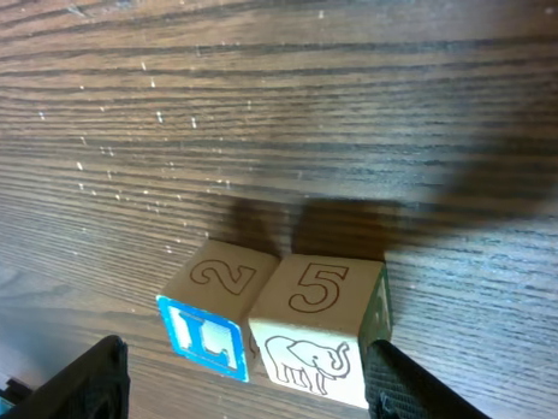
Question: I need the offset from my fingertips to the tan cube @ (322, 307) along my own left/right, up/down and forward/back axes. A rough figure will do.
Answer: 2 cm right, 1 cm up, 1 cm forward.

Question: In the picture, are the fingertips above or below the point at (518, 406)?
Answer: Above.

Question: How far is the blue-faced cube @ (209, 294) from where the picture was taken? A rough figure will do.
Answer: 12 cm.

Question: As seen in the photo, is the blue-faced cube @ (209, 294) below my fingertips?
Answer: No.

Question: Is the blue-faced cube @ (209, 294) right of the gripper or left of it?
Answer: Left.

